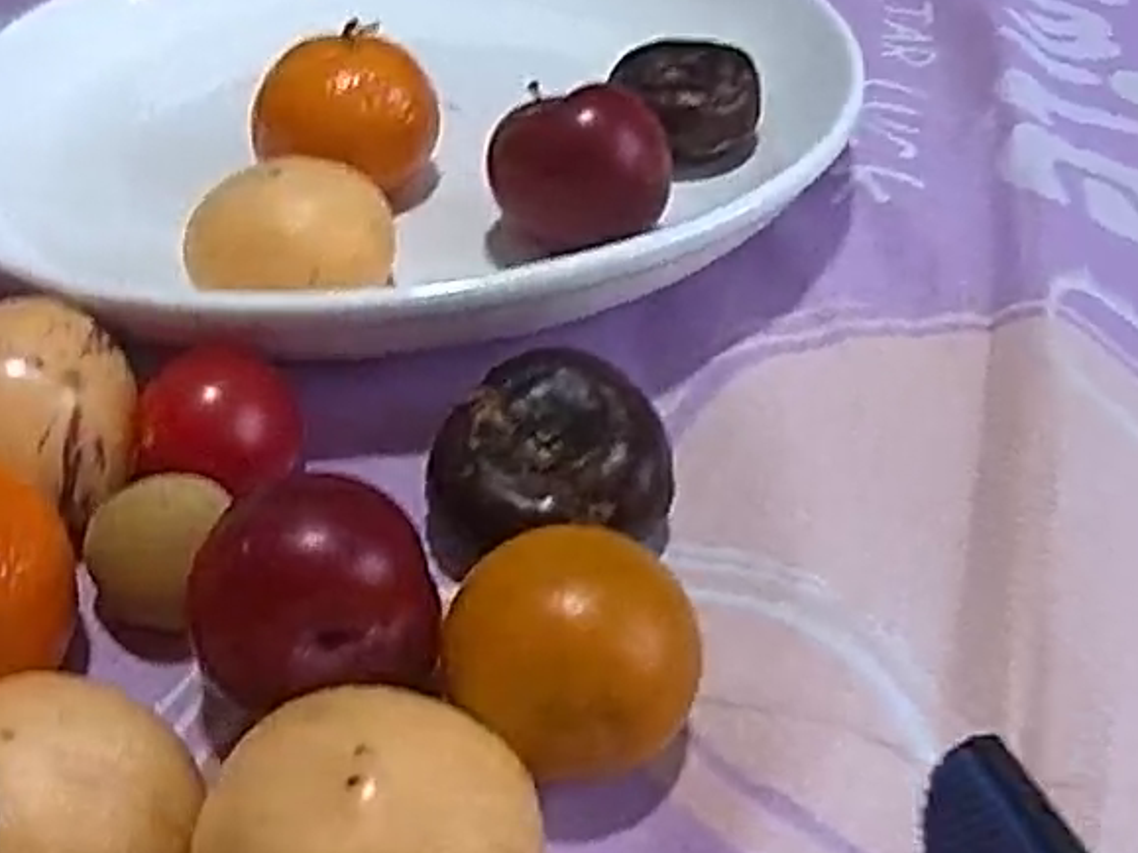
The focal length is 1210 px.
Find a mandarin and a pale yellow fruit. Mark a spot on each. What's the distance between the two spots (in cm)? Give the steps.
Mandarin: at (346, 109), depth ≈ 28.0 cm
Pale yellow fruit: at (287, 227), depth ≈ 24.5 cm
Offset in the image plane ≈ 3.5 cm
Depth offset = 28.0 - 24.5 = 3.5 cm
Total distance = sqrt(offset in the image plane^2 + depth offset^2) = sqrt(3.5^2 + 3.5^2) = 4.9 cm
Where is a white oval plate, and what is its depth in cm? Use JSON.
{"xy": [81, 134], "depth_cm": 34.6}
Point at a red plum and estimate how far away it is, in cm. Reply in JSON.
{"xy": [576, 164], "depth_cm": 25.4}
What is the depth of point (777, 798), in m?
0.174
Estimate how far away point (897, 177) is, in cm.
31.3
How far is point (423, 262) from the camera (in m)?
0.280
